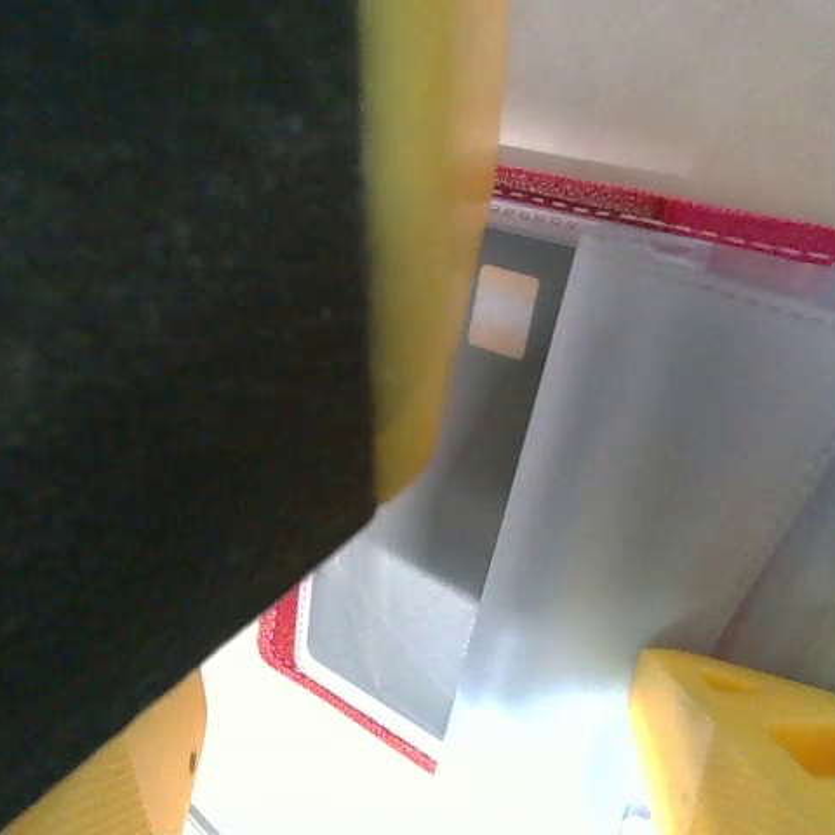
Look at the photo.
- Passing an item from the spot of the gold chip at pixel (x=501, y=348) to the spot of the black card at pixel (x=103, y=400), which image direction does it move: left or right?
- left
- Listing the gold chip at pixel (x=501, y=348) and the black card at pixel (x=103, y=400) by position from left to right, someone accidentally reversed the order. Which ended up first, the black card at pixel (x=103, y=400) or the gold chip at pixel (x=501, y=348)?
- the gold chip
